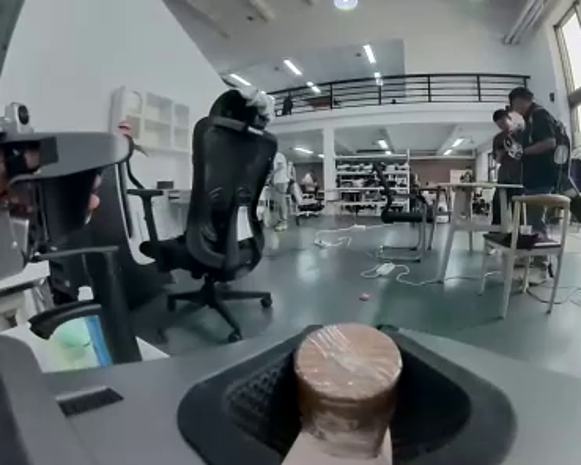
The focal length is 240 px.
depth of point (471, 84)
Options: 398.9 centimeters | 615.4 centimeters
398.9 centimeters
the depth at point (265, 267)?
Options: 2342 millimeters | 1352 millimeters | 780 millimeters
2342 millimeters
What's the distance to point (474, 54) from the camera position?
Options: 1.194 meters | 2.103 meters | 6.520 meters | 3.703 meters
3.703 meters
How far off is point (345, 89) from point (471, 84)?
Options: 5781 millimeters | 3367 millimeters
3367 millimeters
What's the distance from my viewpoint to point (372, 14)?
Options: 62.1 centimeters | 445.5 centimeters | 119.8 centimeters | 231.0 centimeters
445.5 centimeters
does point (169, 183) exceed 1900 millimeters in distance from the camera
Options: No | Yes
Yes
